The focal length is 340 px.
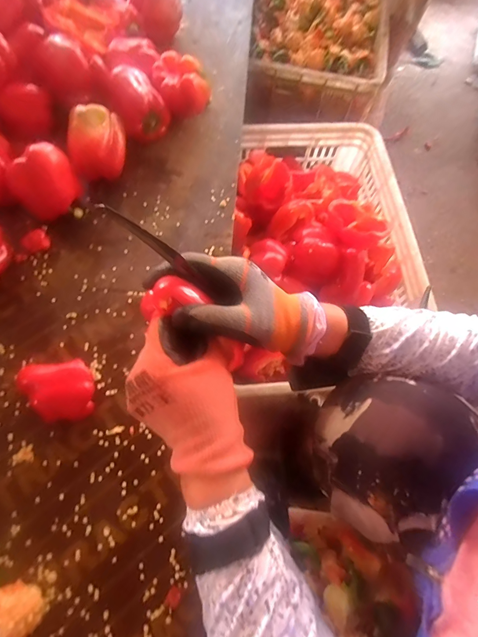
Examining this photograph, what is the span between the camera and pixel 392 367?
1.044 ft

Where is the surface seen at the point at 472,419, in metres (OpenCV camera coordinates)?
(0.195, 0.085, 0.280)

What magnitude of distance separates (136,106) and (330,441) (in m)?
0.51

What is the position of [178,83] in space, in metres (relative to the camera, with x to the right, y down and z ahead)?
(-0.091, -0.350, 0.500)

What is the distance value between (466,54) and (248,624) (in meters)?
1.65

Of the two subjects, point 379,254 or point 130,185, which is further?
point 379,254

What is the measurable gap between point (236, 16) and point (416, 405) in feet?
2.58

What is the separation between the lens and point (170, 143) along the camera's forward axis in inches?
21.69

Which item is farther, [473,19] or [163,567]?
[473,19]

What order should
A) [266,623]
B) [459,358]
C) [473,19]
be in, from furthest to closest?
1. [473,19]
2. [459,358]
3. [266,623]

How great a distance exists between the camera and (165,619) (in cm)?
31.9

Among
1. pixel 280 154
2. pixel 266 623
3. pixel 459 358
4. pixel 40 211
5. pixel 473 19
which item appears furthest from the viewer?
pixel 473 19

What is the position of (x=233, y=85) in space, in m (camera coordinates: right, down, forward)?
(-0.010, -0.406, 0.586)

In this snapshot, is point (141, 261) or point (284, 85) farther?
point (284, 85)

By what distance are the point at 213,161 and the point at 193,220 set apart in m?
0.12

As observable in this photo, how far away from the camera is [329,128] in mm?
672

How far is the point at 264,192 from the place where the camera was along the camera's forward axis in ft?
1.97

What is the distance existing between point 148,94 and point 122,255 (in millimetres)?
241

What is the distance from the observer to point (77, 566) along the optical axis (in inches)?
13.02

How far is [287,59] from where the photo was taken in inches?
30.23

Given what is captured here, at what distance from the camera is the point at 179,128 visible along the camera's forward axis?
0.56m

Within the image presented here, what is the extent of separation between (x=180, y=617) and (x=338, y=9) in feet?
3.99

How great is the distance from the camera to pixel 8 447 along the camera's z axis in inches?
14.42
